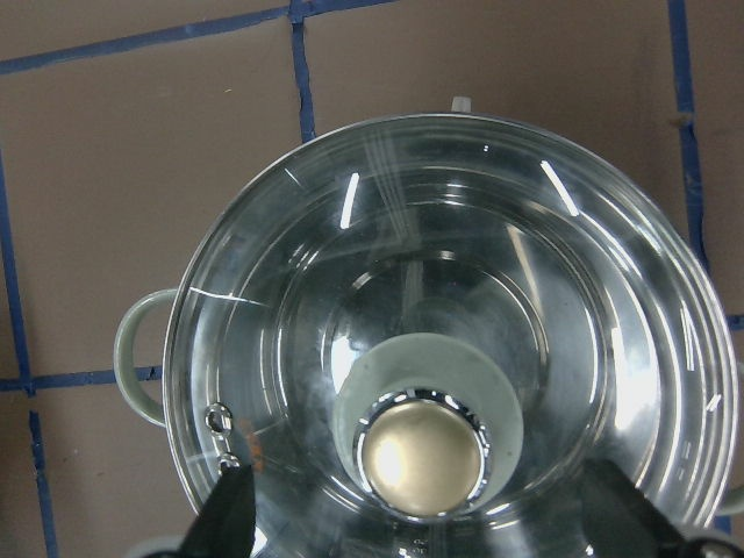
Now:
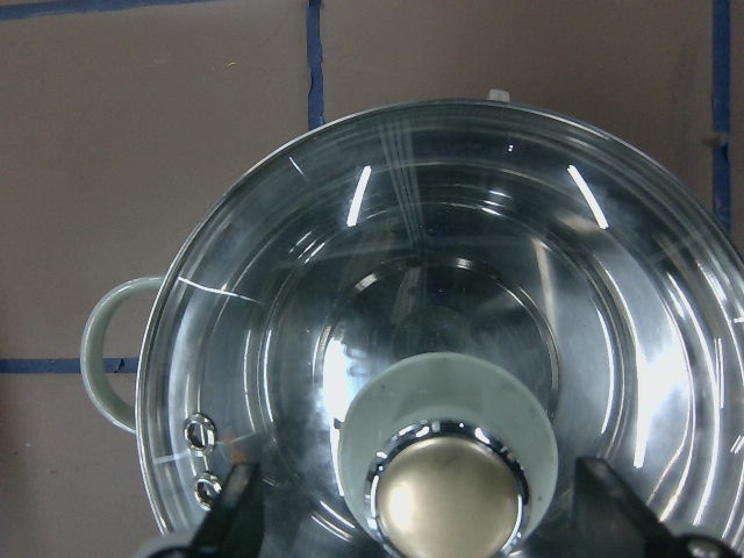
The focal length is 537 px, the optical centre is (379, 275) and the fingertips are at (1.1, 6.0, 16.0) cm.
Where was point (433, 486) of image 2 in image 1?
[408, 443]
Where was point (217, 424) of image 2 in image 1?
[235, 414]
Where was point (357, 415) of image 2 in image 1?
[347, 391]
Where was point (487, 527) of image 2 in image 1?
[457, 476]
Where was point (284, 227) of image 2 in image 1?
[281, 235]
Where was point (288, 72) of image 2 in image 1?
[279, 93]
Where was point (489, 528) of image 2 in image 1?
[459, 477]
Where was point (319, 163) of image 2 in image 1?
[308, 175]
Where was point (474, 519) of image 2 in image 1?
[445, 470]
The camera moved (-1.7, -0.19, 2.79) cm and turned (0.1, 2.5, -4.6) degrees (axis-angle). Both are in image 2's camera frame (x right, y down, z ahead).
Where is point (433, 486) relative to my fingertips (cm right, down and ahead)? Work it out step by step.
Match in image 1: (408, 443)
Lens distortion: small
Without the rotation = (408, 443) rotated by (-0.1, -2.5, 4.6) degrees = (371, 445)
Parallax in x = 371 - 433 = -62 px
Pixels from centre = 371 - 379 = -8 px
Depth = (focal length × move right - pixels from centre × move ahead) / parallax = (537 × (-1.7) - (-8) × 2.79) / (-62) = (-912.9 - (-22.32)) / (-62) = -890.58 / (-62) = 14.4 cm
Right of the camera = (x - centre x) × depth / focal length = (433 - 379) × 14.4 / 537 = 1.4 cm
Down from the camera = (y - centre y) × depth / focal length = (486 - 275) × 14.4 / 537 = 5.7 cm
Offset = (right, down, depth) - fingertips = (1.4, 5.7, 14.4) - (1.1, 6.0, 16.0) = (0.3, -0.3, -1.6) cm
Would the fingertips close on that exact spot? yes
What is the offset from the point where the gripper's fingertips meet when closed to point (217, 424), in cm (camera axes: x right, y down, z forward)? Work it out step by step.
Match in image 1: (235, 414)
Lens distortion: small
Without the rotation = (235, 414) rotated by (-0.1, -2.5, 4.6) degrees = (199, 404)
Parallax in y = 404 - 424 = -20 px
Pixels from centre = 404 - 275 = 129 px
Depth = (focal length × move down - pixels from centre × move ahead) / parallax = (537 × (-0.19) - 129 × 2.79) / (-20) = (-102.03 - 359.91) / (-20) = -461.94 / (-20) = 23.1 cm
Right of the camera = (x - centre x) × depth / focal length = (217 - 379) × 23.1 / 537 = -7.0 cm
Down from the camera = (y - centre y) × depth / focal length = (424 - 275) × 23.1 / 537 = 6.4 cm
Offset = (right, down, depth) - fingertips = (-7.0, 6.4, 23.1) - (1.1, 6.0, 16.0) = (-8.1, 0.4, 7.1) cm
Would the fingertips close on that exact spot? no
